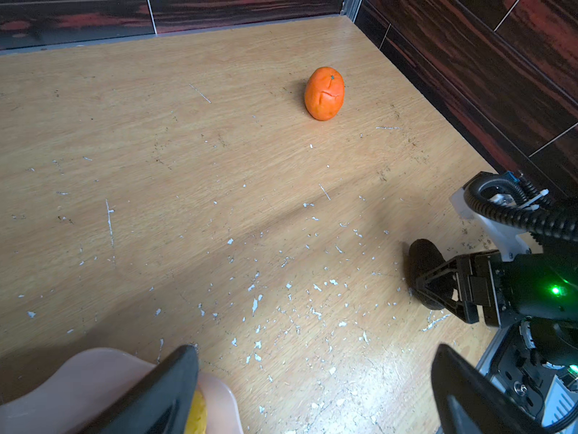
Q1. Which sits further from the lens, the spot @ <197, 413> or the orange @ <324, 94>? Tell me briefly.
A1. The orange, I'd say.

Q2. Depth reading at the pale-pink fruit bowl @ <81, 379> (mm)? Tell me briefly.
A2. I'd say 188 mm.

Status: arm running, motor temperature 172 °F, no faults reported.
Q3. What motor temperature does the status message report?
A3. 172 °F

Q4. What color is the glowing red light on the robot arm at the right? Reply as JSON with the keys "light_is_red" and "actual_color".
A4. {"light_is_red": false, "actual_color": "green"}

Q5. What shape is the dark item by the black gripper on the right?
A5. Roughly oval, like an egg

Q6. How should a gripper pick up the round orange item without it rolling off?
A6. Grip both sides gently, then lift.

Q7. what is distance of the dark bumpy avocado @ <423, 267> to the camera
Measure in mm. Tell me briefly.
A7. Its depth is about 321 mm.

